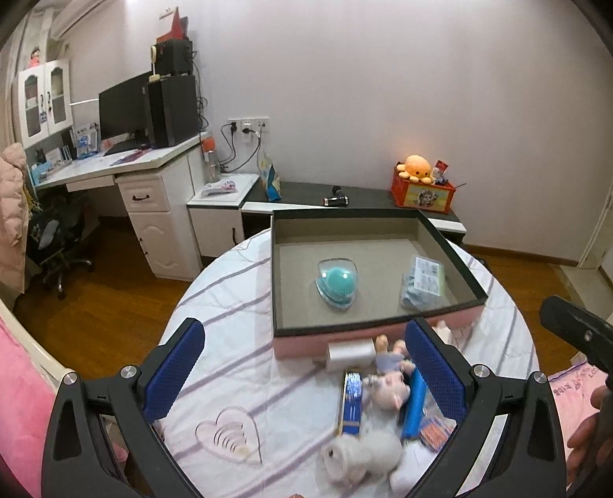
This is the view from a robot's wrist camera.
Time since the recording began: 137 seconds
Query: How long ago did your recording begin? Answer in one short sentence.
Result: The recording began 137 seconds ago.
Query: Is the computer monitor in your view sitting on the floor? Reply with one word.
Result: No
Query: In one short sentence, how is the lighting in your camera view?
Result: The room is evenly and fairly brightly lit, so objects are easy to see.
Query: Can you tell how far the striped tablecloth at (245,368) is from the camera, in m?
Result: About 0.239 m.
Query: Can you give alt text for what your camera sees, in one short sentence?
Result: Black gripper fingers with blue pads reach toward an open box and small toys on a cloth-covered table in a home room.
